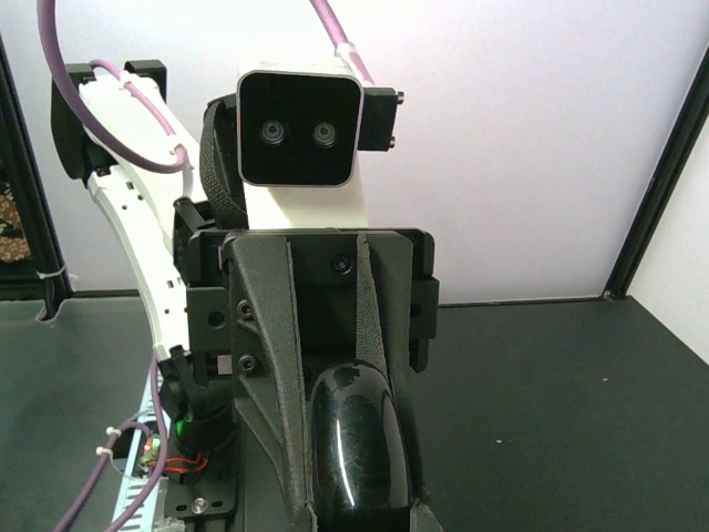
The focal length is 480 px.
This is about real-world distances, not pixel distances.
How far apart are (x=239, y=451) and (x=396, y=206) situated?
439 millimetres

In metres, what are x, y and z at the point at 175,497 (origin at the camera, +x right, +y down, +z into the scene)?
(-0.182, 0.235, 0.482)

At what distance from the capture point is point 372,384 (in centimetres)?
11.7

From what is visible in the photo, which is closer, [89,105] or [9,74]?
[89,105]

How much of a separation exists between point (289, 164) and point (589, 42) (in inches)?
27.66

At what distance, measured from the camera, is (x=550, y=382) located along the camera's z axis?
0.690 metres

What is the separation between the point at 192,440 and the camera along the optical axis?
501 millimetres

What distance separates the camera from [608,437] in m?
0.614

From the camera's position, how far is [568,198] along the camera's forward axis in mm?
833

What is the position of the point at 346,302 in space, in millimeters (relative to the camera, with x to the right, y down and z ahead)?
(-3, 14, 182)

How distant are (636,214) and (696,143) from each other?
5.81 inches

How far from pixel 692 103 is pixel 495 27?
0.366m

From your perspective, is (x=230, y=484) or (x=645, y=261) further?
(x=645, y=261)

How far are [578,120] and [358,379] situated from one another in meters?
0.778

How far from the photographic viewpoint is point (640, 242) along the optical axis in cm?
88.9

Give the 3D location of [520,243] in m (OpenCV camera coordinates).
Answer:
(0.297, -0.041, 0.862)

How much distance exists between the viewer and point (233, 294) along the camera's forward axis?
0.174m

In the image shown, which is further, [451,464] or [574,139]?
[574,139]

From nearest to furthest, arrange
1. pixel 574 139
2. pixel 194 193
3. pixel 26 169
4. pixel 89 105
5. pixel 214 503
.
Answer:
pixel 194 193 → pixel 89 105 → pixel 214 503 → pixel 26 169 → pixel 574 139

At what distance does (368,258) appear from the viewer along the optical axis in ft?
0.546

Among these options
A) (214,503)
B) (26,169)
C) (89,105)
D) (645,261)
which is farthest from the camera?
(645,261)

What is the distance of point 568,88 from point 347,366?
0.750 m

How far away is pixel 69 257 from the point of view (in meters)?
0.736
